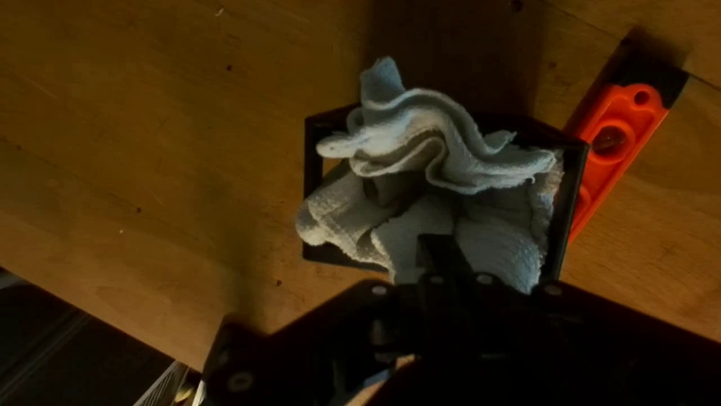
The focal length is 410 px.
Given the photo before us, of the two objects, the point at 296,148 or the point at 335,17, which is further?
the point at 296,148

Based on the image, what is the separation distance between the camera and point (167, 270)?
419 millimetres

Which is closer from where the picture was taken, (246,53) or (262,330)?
(246,53)

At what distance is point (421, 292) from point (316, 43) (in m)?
0.259

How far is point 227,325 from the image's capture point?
1.394 feet

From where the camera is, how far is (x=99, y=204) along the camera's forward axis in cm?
40.9

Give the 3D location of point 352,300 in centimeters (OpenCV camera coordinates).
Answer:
(-0.3, 2.7, 11.5)

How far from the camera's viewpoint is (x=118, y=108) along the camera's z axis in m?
0.372

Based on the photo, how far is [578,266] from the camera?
34.0 cm

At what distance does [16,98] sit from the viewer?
389 mm

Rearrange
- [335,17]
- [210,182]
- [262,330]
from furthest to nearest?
[262,330] > [210,182] > [335,17]

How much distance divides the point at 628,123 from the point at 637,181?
5.2 centimetres

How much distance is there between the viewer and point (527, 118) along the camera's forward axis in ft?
0.960

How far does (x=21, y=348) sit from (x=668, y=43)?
1104mm

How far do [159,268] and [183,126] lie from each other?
0.153m

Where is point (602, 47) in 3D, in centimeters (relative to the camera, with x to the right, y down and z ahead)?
(16.8, -11.0, 28.9)

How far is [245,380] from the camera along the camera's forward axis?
0.086m

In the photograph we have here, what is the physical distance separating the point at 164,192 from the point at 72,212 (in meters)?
0.112

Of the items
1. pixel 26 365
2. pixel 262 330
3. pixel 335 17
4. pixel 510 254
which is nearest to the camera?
pixel 510 254

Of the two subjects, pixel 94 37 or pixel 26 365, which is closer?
pixel 94 37

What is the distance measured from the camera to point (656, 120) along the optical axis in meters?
0.281

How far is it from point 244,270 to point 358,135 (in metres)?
0.279

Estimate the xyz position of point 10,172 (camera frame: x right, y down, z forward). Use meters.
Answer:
(-0.355, -0.033, 0.416)
